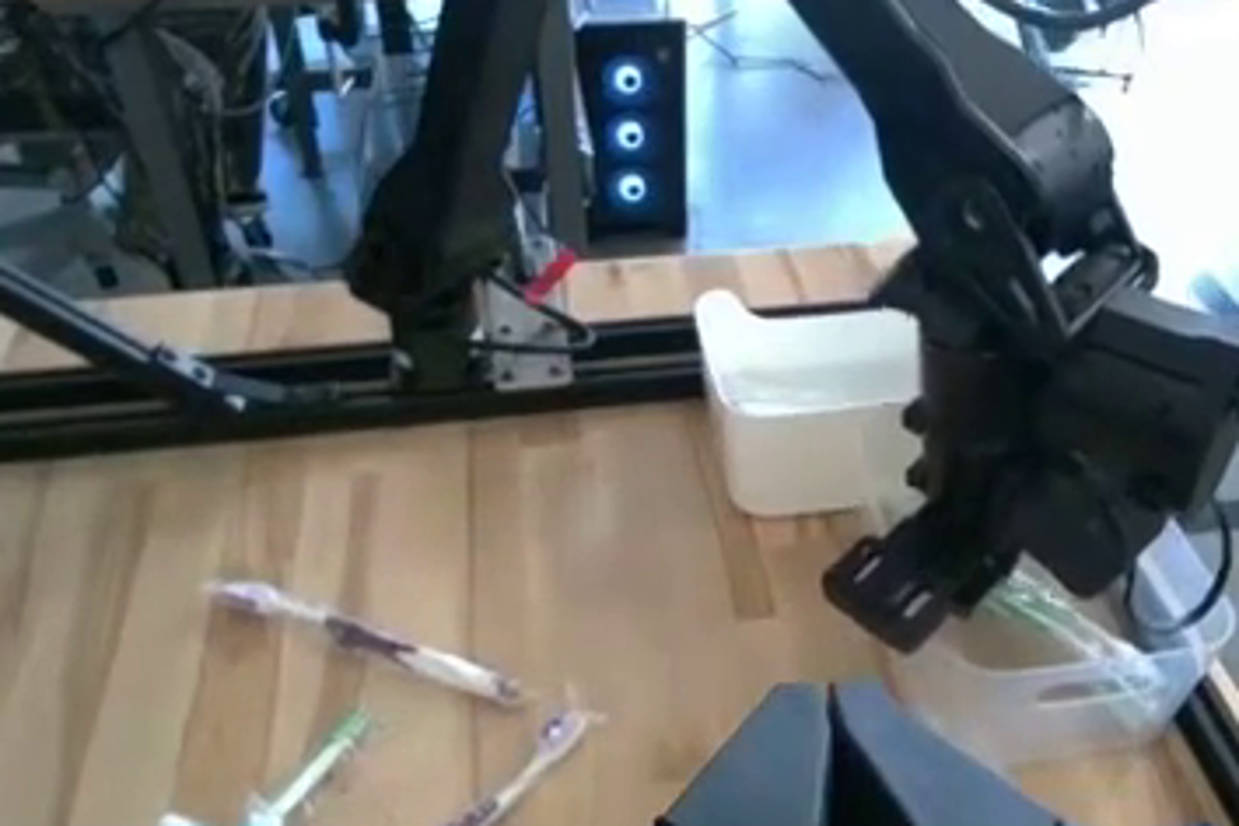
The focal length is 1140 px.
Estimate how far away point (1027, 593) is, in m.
0.623
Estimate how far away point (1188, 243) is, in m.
2.647
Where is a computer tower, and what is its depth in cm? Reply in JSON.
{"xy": [628, 47], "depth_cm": 229.3}
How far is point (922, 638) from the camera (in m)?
0.510
